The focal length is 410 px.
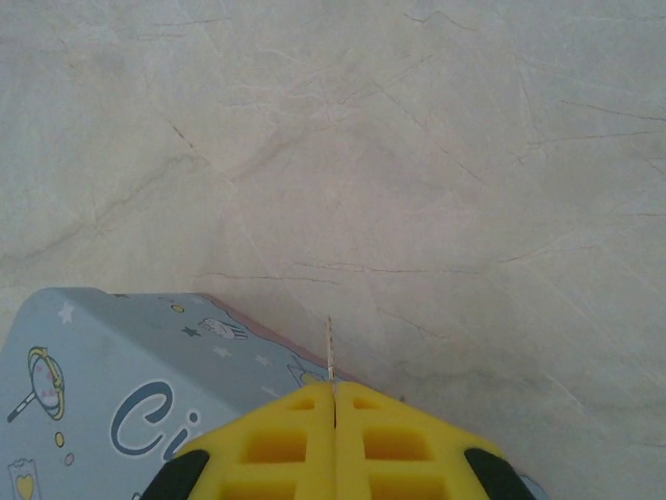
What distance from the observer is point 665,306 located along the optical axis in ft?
0.440

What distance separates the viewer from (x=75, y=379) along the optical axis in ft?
0.363

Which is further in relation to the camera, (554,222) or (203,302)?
(203,302)

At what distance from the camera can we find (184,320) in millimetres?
139

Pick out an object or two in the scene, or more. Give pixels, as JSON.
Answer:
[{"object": "key", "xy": [330, 354]}]

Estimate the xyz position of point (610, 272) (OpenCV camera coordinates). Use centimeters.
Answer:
(9.7, 0.7, 14.0)

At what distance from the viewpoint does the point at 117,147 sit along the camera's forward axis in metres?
0.218

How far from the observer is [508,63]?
15.7 cm

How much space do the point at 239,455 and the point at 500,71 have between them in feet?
0.526

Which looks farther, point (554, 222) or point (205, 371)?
point (554, 222)

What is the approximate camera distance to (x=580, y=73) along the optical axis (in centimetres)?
14.9

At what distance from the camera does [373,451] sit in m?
0.072

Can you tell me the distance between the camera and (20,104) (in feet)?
0.808

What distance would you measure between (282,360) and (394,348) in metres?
0.046

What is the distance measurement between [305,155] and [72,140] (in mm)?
144

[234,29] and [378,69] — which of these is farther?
[234,29]

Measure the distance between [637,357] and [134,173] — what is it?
23.1 cm

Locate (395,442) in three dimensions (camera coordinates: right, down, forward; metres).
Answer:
(0.012, 0.034, 0.072)
